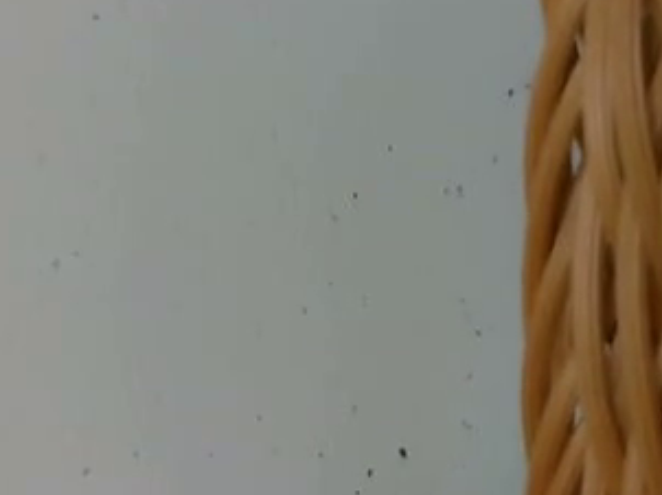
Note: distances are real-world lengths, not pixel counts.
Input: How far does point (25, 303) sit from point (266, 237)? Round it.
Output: about 5 cm
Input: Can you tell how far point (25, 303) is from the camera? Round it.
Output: about 22 cm
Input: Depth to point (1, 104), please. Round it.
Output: about 22 cm
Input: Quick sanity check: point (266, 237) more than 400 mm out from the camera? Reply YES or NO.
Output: NO
